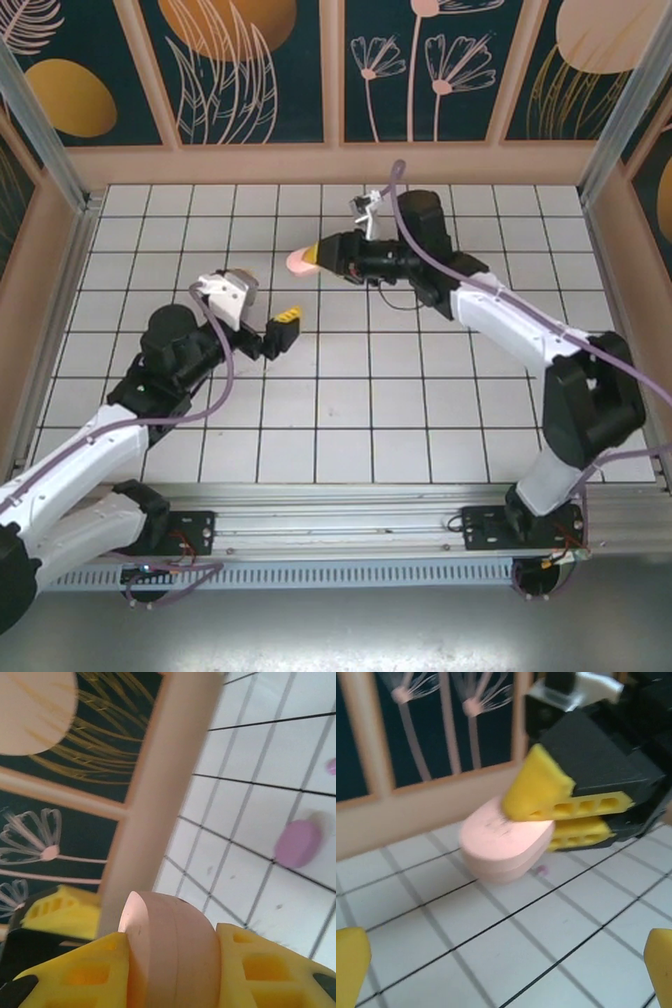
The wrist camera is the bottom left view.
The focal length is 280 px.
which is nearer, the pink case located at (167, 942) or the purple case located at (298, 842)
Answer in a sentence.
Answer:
Comparing the pink case located at (167, 942) with the purple case located at (298, 842), the nearer to the camera is the pink case.
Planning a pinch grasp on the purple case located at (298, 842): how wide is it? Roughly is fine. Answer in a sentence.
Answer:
In reality, the purple case located at (298, 842) is 44 millimetres wide.
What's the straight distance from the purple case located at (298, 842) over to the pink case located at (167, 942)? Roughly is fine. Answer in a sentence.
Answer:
In the real scene, the purple case located at (298, 842) and the pink case located at (167, 942) are separated by 289 millimetres, point to point.
